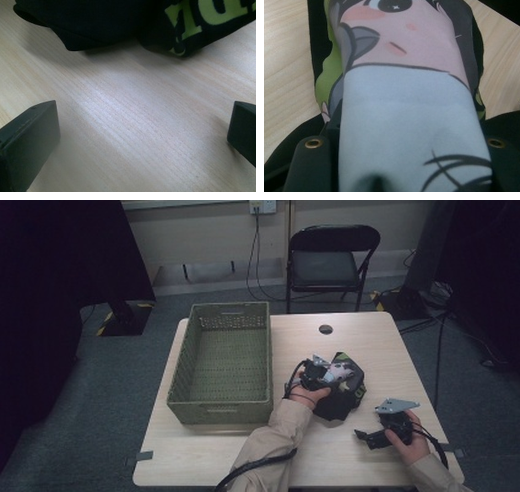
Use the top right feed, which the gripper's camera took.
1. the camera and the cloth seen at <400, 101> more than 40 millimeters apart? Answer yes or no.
Yes.
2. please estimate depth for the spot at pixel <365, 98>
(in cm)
About 6.5 centimeters.
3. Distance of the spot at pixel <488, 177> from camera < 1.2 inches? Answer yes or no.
No.
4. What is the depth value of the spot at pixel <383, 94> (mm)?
About 65 millimeters.
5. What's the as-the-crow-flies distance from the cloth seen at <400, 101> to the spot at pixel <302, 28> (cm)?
About 15.8 centimeters.
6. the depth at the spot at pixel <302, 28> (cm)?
About 18.0 centimeters.
